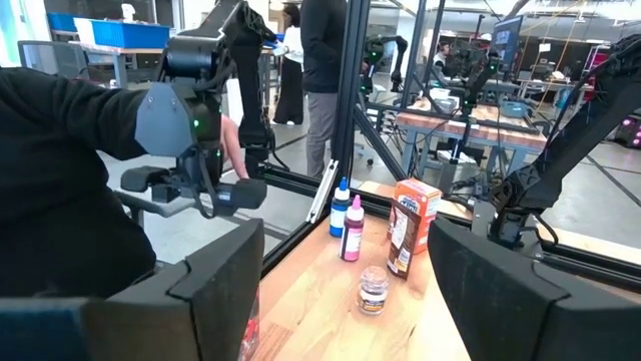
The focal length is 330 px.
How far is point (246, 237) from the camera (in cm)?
8.9
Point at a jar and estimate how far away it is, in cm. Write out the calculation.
Location: (375, 282)
Edge pixels: (369, 314), (376, 267)
Apparent size = √((376 - 369)² + (314 - 267)²) = 48 px
Real size ≈ 6.7 cm
Distance = focal length × real size / apparent size = 330 × 6.7 / 48 = 46.1 cm
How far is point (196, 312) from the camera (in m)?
0.060
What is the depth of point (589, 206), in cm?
293.0
